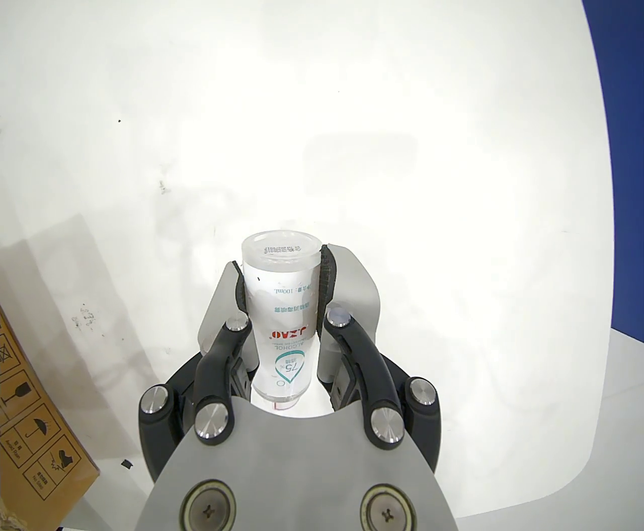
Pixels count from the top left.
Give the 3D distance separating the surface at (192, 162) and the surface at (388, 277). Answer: approx 0.154 meters
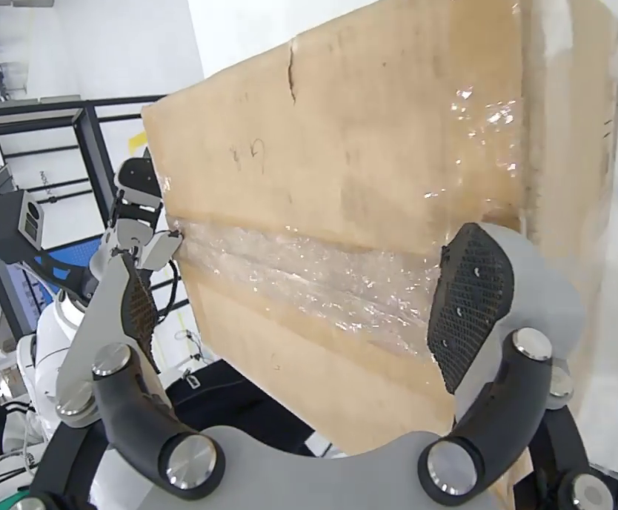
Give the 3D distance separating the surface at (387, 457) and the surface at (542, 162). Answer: approx 0.089 meters
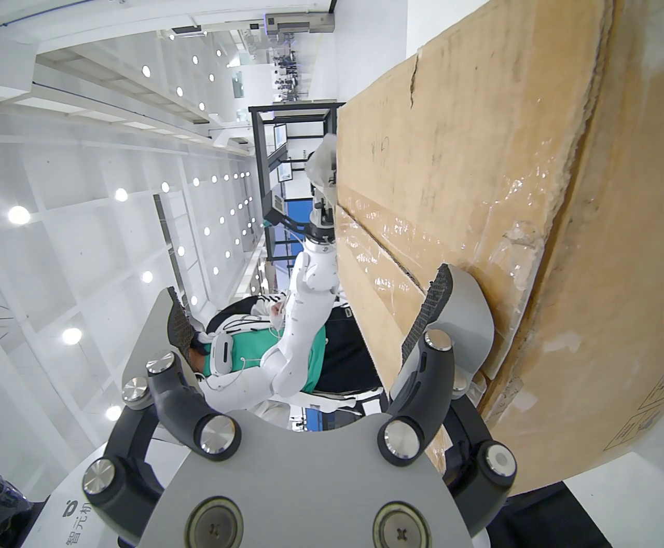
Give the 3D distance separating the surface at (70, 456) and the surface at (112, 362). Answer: approx 1.096 meters
